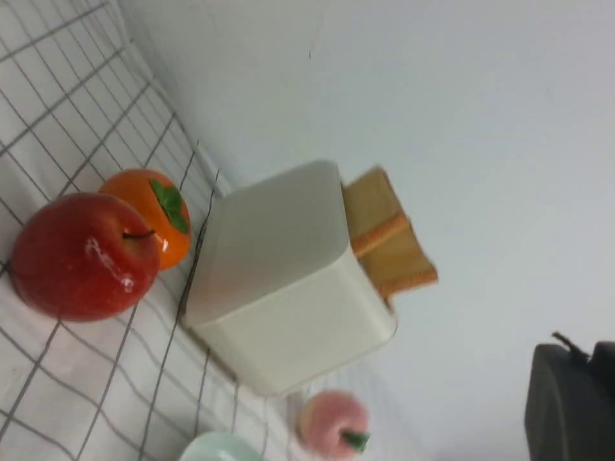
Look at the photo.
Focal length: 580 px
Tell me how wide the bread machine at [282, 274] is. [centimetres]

My estimate is 15.1 cm.

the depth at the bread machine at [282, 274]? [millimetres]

Maybe 466 mm.

